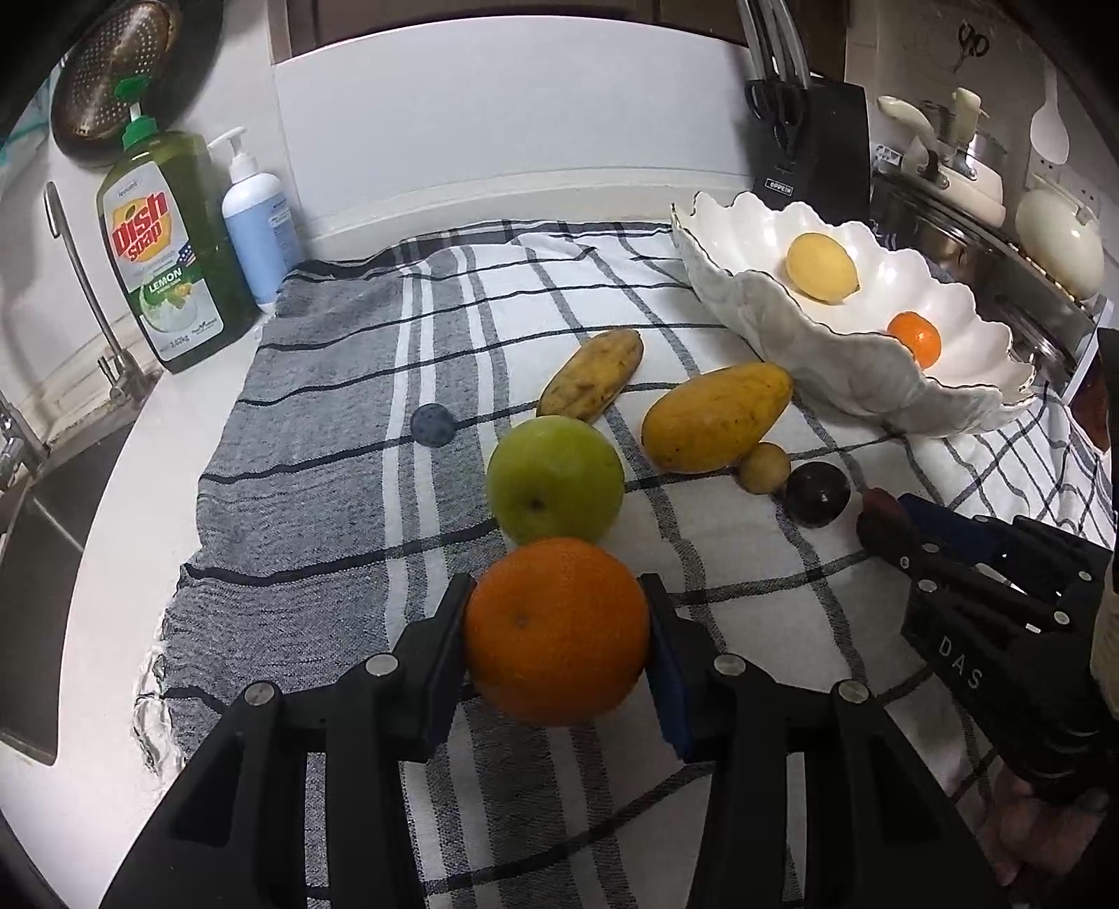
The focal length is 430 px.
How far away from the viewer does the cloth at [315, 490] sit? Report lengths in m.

0.183m

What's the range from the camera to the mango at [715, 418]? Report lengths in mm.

155mm

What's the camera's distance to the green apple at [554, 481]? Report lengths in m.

0.134m

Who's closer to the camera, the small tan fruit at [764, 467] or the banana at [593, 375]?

the small tan fruit

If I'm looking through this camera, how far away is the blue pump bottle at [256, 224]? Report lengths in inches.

9.9in

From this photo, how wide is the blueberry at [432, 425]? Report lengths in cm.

2.3cm

